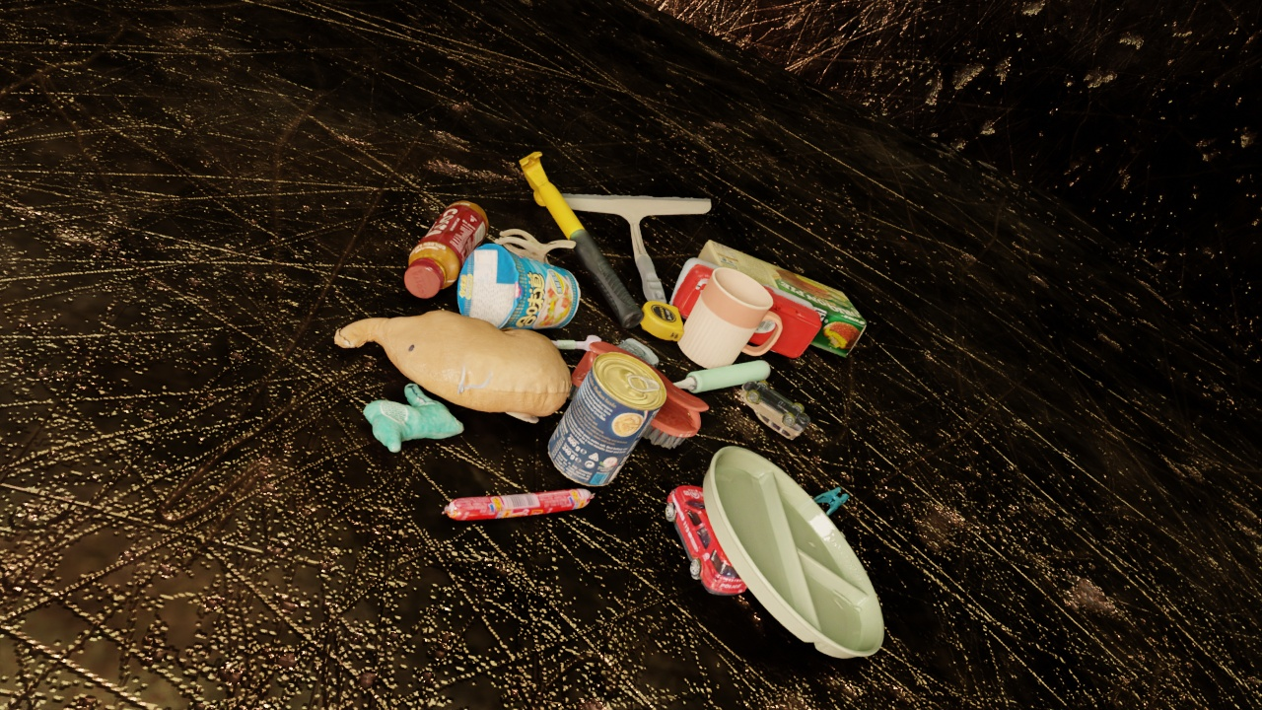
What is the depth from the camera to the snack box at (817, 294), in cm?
130.9
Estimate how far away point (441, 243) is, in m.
1.002
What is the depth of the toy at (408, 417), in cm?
81.0
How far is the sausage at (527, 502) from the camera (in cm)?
78.9
